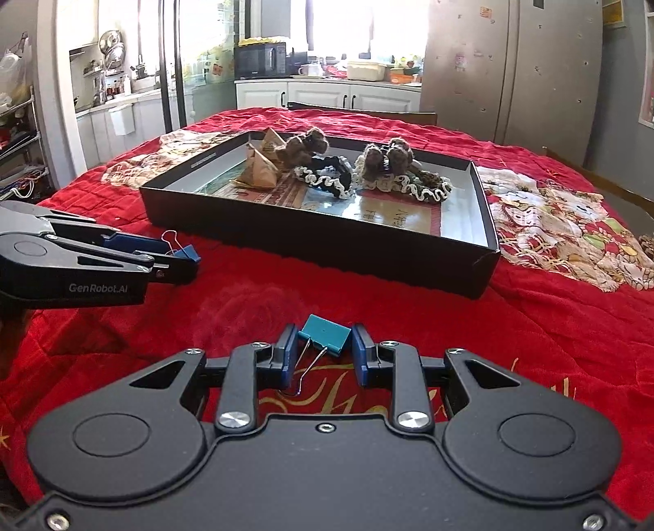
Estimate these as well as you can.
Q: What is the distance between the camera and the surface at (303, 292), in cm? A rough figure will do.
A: 20
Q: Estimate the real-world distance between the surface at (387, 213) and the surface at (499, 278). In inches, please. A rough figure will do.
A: 5
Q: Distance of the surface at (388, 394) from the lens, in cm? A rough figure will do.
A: 14
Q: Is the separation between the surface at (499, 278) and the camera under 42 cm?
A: Yes
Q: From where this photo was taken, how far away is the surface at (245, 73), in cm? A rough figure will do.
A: 194
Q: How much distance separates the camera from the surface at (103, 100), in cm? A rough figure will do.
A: 258
